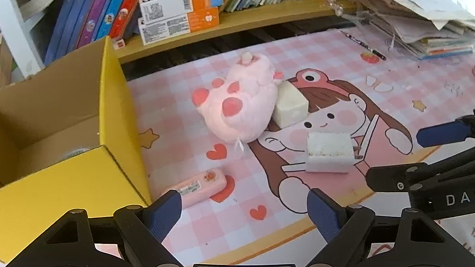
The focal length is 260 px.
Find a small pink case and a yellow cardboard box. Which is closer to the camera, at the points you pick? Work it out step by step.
Small pink case: at (199, 188), depth ≈ 24.9 cm
Yellow cardboard box: at (53, 144), depth ≈ 32.9 cm
Compare the depths: 24.9 < 32.9
Closer: small pink case
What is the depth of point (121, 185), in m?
0.191
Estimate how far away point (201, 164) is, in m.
0.293
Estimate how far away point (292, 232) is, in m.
0.231
